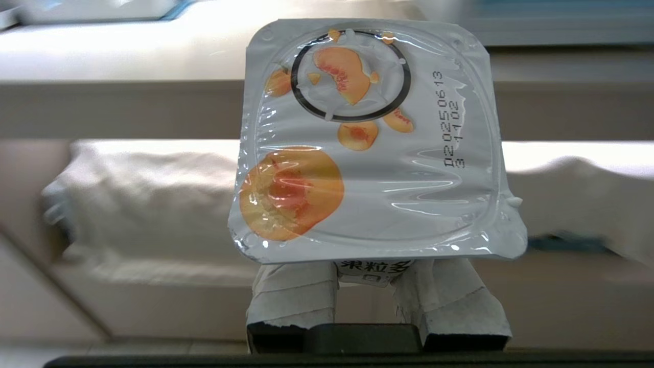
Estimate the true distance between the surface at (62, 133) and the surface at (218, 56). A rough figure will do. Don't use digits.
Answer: Two hundred eighty-five millimetres.
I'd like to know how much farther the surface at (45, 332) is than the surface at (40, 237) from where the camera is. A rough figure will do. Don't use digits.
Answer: Two hundred forty-one millimetres.
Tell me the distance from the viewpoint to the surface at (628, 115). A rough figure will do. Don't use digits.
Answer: Four hundred seventy-four millimetres.
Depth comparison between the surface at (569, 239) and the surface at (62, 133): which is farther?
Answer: The surface at (569, 239).
